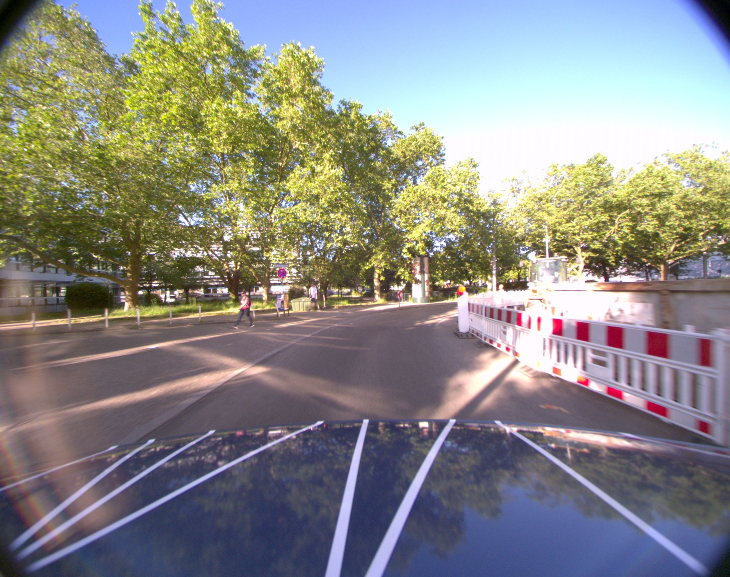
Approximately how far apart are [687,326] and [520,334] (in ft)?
6.40

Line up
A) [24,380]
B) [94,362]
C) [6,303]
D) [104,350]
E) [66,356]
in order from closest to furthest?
1. [24,380]
2. [94,362]
3. [66,356]
4. [104,350]
5. [6,303]

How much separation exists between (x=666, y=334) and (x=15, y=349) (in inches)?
649

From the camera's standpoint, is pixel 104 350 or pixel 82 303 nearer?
pixel 104 350

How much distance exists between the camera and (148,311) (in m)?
20.0

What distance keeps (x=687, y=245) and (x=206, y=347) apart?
2206 inches

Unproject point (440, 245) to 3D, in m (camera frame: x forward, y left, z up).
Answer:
(25.92, -7.52, 4.59)

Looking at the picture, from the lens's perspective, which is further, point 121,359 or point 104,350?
point 104,350

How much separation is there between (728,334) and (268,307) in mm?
21017

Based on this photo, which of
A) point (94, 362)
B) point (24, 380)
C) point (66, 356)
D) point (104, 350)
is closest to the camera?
point (24, 380)

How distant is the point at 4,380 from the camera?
17.8ft

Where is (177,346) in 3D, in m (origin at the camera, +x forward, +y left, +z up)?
(8.13, 5.98, -1.73)

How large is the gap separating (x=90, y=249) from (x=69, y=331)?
13.7 metres

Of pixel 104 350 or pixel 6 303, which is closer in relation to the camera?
pixel 104 350

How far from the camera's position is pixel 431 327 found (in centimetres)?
1033

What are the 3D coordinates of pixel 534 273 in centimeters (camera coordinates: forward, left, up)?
(1121, -735, 79)

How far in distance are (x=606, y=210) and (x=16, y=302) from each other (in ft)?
198

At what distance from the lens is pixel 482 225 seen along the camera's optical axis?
19.3 meters

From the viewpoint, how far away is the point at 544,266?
1048 centimetres

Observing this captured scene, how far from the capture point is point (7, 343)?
9861 mm

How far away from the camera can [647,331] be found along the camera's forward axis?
3433 mm

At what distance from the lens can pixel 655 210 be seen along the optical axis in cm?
2220

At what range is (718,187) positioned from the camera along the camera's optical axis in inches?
929
